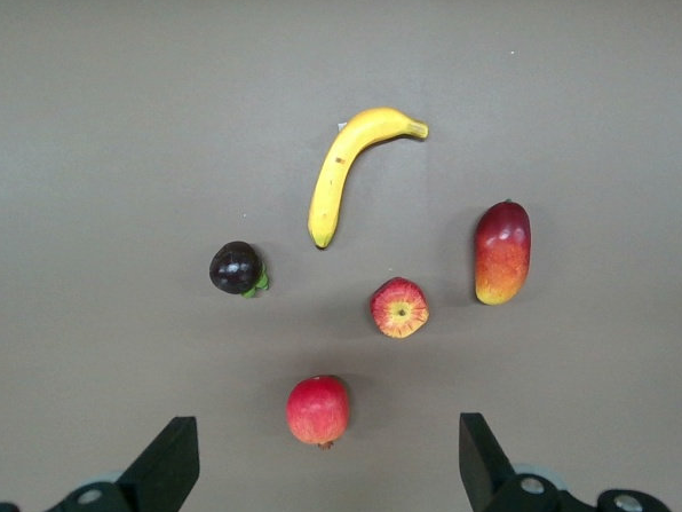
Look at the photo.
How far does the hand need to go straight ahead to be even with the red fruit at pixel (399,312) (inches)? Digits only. 13.0
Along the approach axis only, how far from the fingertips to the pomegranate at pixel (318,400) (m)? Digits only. 0.340
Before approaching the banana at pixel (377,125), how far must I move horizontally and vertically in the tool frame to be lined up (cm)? 3.0 right; 18.1 up
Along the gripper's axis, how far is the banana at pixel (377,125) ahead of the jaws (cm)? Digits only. 35.5
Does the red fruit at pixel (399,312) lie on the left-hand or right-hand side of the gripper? right
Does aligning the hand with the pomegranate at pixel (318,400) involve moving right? No.
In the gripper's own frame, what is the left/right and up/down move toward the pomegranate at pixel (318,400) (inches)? 1.5 left; 5.3 down
